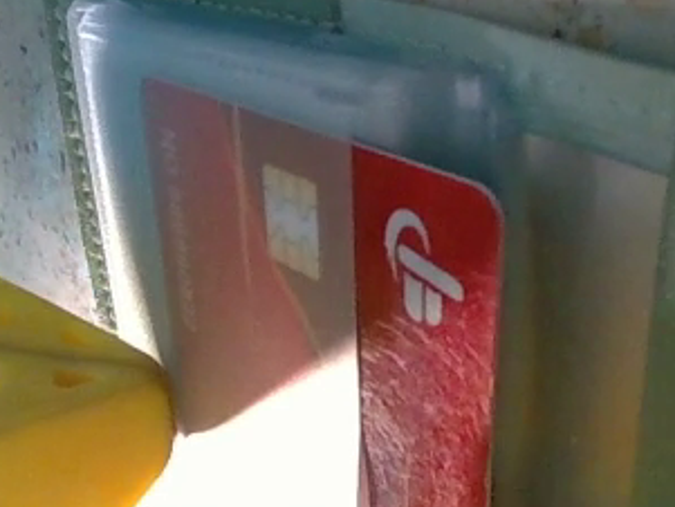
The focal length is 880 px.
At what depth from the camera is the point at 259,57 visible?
0.292 ft

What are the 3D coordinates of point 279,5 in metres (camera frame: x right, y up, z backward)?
(-0.006, 0.028, -0.099)

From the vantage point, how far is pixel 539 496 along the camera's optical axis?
87 millimetres

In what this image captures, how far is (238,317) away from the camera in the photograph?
106mm

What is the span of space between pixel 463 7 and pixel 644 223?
1.09 inches

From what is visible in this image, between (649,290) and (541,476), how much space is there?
0.99 inches

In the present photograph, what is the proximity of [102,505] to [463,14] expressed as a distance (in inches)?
3.06

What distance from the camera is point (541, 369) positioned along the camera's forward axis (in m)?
0.08

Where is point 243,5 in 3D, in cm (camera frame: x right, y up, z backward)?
(-1.1, 2.9, -10.4)

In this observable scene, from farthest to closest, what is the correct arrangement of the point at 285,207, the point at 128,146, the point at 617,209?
the point at 128,146 → the point at 285,207 → the point at 617,209

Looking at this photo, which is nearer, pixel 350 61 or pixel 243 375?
pixel 350 61

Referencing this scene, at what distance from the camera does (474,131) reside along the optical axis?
7.5 cm

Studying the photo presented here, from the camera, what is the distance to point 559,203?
75mm

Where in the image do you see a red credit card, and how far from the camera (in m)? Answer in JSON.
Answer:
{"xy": [431, 407], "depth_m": 0.083}

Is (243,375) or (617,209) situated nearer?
(617,209)

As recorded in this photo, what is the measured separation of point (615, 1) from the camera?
0.227 ft

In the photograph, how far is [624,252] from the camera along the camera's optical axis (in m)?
0.07

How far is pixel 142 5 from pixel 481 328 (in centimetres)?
6.3
